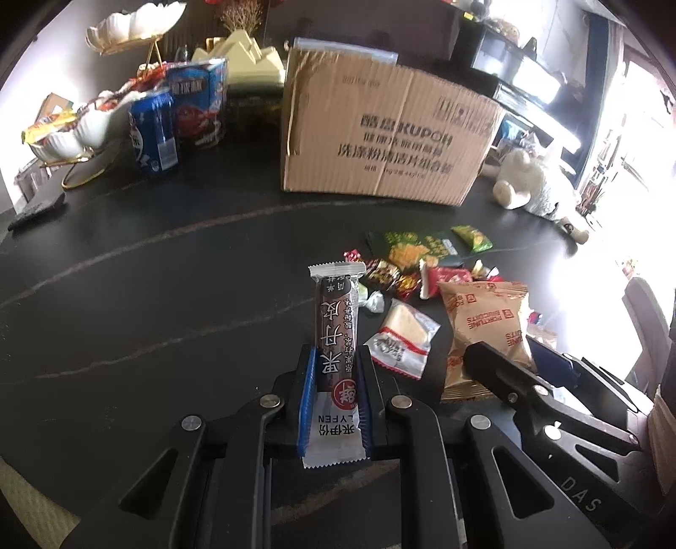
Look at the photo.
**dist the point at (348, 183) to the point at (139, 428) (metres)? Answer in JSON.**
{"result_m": 0.280}

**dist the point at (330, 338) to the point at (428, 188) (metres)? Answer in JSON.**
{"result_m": 0.235}

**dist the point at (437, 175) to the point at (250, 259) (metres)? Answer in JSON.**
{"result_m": 0.219}

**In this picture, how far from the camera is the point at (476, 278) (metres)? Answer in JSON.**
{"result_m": 0.226}

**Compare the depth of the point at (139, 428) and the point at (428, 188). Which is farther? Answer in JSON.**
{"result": "point at (428, 188)"}

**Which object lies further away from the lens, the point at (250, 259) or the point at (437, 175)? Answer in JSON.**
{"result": "point at (437, 175)"}

